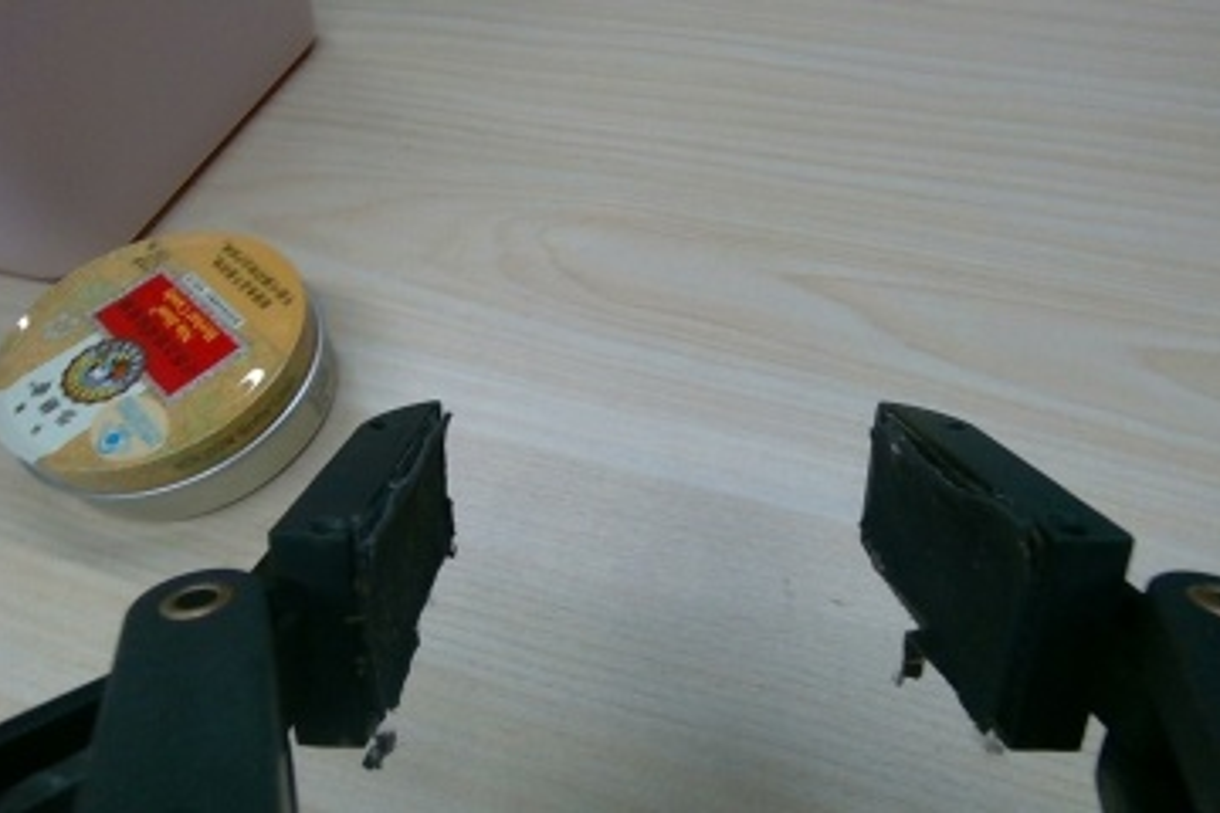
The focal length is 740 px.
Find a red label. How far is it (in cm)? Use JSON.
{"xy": [154, 370], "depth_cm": 15.6}
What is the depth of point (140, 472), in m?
0.146
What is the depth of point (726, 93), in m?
0.249
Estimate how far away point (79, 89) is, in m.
0.187
